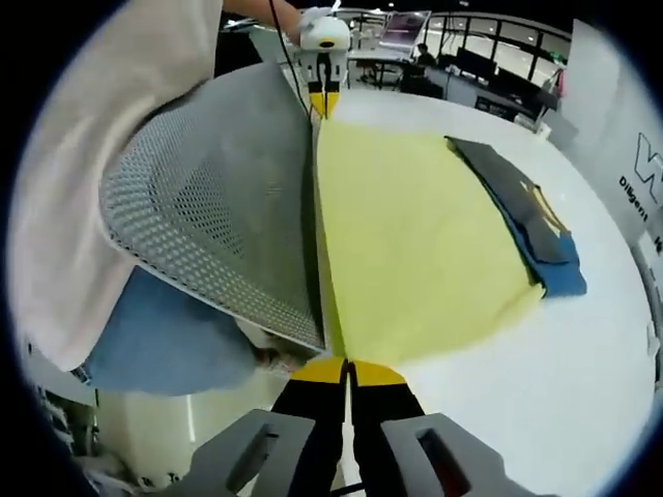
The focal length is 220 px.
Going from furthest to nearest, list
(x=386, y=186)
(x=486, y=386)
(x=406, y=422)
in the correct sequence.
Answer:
(x=386, y=186) > (x=486, y=386) > (x=406, y=422)

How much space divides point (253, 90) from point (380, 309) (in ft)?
0.99

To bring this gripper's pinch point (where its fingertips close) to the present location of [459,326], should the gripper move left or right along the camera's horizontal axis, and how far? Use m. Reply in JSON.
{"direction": "right", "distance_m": 0.089}

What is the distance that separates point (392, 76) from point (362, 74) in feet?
1.91

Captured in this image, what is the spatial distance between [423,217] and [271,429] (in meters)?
0.23

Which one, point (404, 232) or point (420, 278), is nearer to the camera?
point (420, 278)

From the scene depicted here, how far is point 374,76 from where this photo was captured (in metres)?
2.94

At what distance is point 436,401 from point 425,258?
5.15 inches

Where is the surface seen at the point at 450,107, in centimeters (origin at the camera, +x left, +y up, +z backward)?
(-35.1, 50.1, -53.1)

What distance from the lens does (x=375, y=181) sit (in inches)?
10.37

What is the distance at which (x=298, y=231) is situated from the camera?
0.724 ft

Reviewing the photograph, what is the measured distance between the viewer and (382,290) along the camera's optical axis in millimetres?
183

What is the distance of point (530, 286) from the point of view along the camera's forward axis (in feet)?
0.61

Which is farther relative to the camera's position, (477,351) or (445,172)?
(445,172)

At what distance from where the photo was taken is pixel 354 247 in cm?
20.6

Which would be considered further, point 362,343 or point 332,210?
point 332,210

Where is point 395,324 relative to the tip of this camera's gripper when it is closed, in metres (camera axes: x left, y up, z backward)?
(-0.030, 0.003, -0.039)

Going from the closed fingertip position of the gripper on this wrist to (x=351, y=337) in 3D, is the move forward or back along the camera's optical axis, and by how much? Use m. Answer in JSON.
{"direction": "forward", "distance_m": 0.033}

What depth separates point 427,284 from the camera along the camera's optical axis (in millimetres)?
187

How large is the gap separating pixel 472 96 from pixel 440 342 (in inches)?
97.28

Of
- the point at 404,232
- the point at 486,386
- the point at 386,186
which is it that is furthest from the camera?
the point at 386,186

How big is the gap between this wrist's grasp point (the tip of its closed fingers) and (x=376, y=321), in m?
0.04

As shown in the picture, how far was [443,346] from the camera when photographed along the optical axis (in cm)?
15.6

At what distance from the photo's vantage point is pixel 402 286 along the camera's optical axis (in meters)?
0.19

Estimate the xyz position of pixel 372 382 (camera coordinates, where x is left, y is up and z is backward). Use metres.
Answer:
(-0.013, -0.054, -0.085)

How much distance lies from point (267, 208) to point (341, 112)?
14.47 inches

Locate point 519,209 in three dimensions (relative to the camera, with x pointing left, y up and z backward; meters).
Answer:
(-0.273, 0.077, -0.253)
